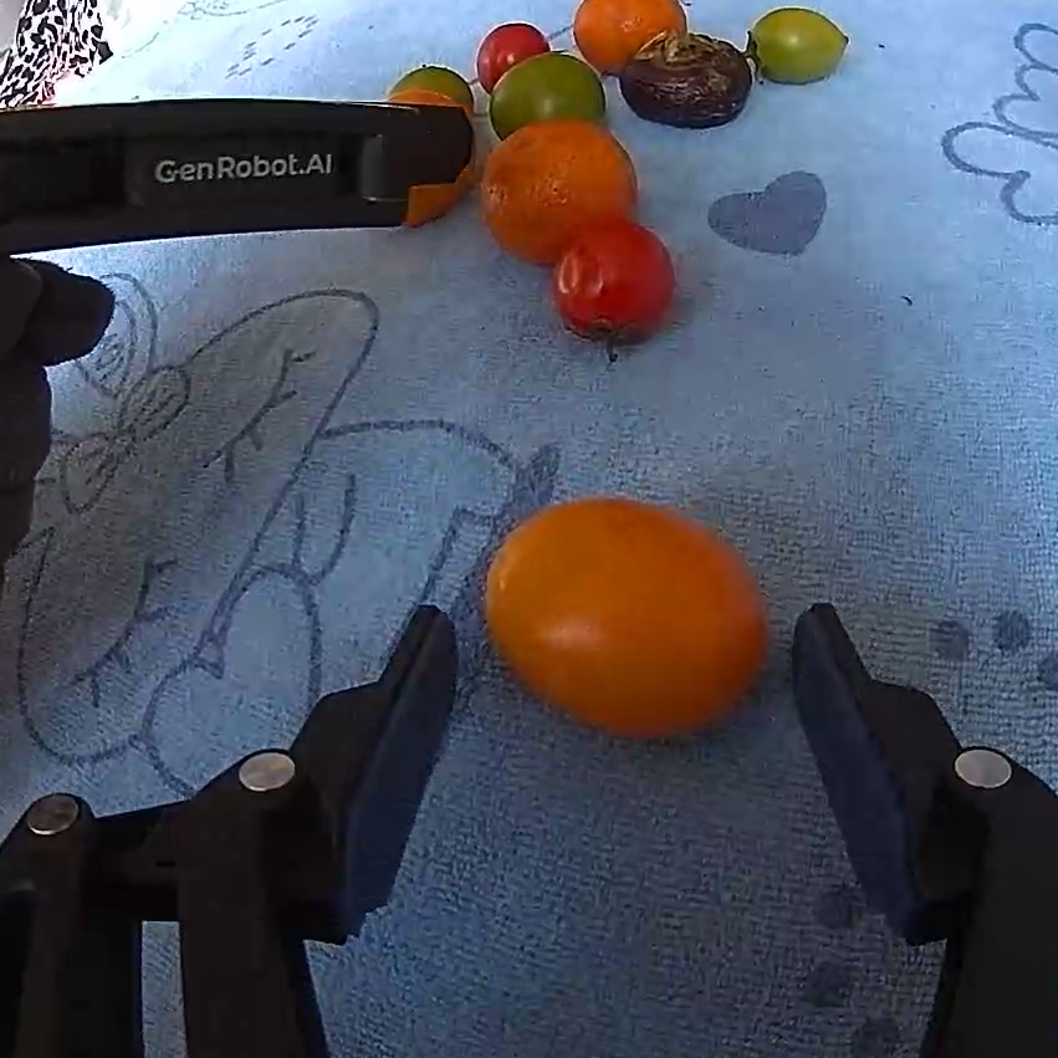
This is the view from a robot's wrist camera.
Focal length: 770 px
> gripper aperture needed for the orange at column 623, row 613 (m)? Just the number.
0.043
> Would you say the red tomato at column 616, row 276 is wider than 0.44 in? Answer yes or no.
Yes.
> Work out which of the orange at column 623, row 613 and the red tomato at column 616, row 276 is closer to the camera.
orange
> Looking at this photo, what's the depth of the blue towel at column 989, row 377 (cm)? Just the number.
15.0
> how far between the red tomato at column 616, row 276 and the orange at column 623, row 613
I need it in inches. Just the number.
3.3
